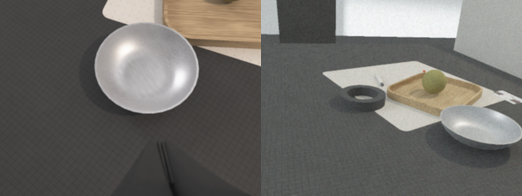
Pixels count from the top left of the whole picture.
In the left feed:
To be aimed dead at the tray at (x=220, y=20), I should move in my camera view up.
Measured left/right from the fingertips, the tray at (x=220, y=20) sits 152mm right.
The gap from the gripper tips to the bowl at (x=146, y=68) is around 304mm.
